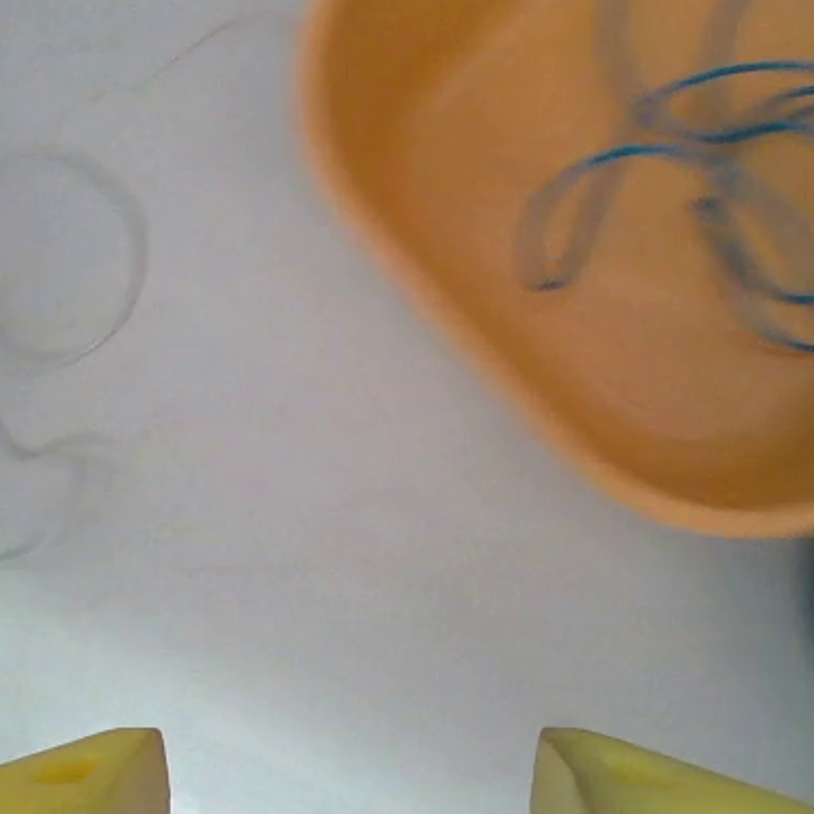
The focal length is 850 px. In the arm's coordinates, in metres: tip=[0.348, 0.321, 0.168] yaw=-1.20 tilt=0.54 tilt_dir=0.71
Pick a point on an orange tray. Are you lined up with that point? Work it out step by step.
Orange tray: pixel (452, 74)
Spot straight below the gripper: (454, 609)
Error right in the picture ≈ 0.001 m
Error up in the picture ≈ 0.147 m
Picture right, in the arm's axes = (cos(yaw), sin(yaw)) = (cos(-1.20), sin(-1.20)) = (0.362, -0.932)
Picture up, in the arm's axes = (-sin(yaw), cos(yaw)) = (0.932, 0.362)
Move = error right × picture right + error up × picture up = 0.001 × (0.362, -0.932) + 0.147 × (0.932, 0.362) = (0.137, 0.052) m
Target = tip + move = (0.348, 0.321) + (0.137, 0.052) = (0.485, 0.373) m
Length of the move = √(0.137² + 0.052²) = 0.147 m
Lined up (within 0.02 m)? 0.147 ≥ 0.02, so no
